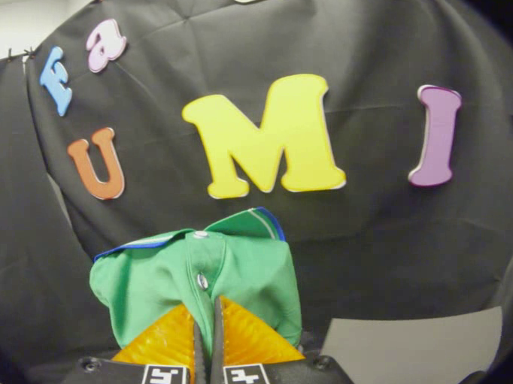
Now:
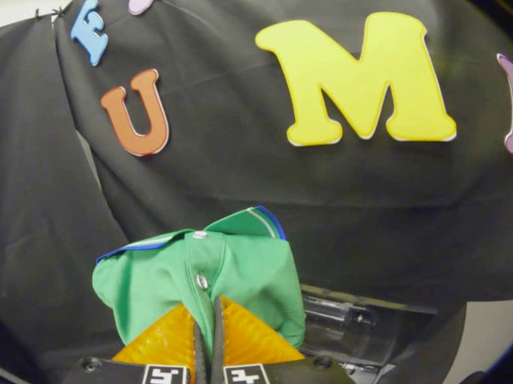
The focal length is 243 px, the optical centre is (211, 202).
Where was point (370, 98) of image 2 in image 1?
[268, 160]
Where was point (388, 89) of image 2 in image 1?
[283, 151]
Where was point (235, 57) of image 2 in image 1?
[170, 125]
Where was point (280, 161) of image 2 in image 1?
[207, 209]
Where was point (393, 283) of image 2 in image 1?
[317, 299]
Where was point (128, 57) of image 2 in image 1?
[88, 112]
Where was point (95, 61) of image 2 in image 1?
[61, 112]
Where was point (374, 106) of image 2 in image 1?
[272, 166]
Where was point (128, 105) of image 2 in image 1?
[90, 156]
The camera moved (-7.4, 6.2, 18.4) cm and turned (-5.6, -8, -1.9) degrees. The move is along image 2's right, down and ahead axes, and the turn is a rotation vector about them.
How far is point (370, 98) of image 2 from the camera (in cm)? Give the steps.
In image 1: (268, 160)
Lens distortion: too large to triangulate
Depth ≈ 34.0 cm
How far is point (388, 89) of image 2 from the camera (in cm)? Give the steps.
In image 1: (283, 151)
Lens distortion: too large to triangulate
Depth ≈ 30.5 cm
